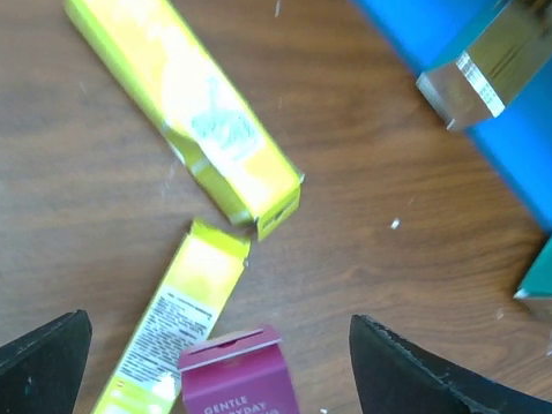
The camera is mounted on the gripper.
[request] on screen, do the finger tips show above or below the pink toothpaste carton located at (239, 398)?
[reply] above
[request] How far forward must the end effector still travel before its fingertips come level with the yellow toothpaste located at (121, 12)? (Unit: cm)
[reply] 16.7 cm
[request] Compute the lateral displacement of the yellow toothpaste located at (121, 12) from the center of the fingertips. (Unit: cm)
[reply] 5.3 cm left
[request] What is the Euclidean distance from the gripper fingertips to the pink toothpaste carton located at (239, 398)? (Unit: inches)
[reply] 1.6 in
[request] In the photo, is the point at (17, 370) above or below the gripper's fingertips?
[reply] below
